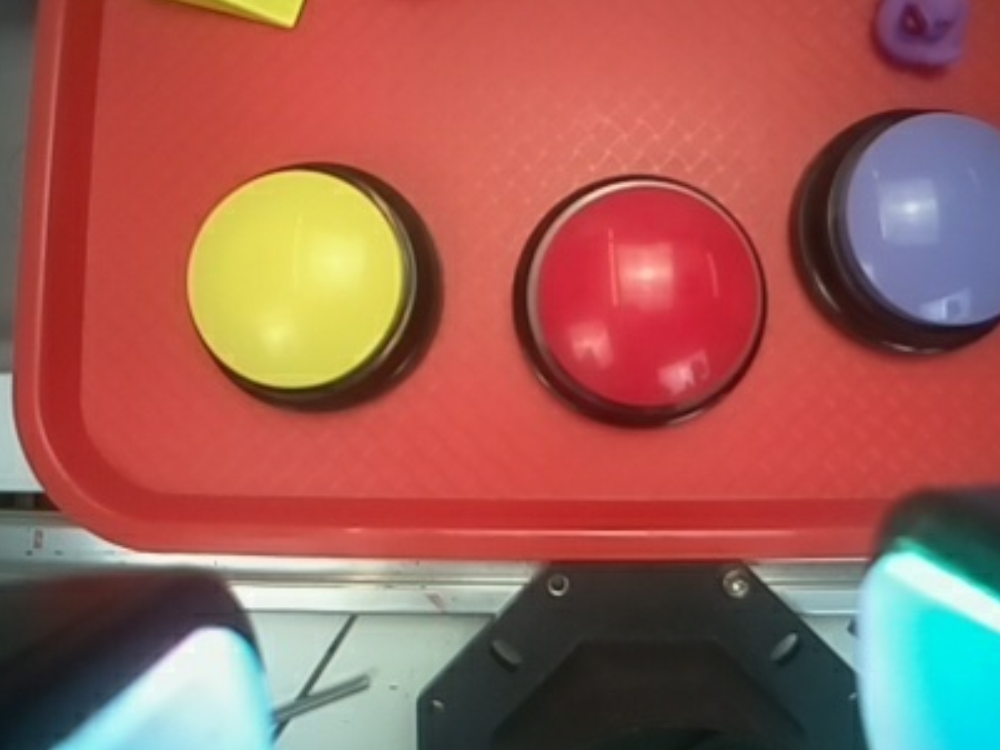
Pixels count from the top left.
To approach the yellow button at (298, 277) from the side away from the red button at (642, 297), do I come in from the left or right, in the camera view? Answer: left
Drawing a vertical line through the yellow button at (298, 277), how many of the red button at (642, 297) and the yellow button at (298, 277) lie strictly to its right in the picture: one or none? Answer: one
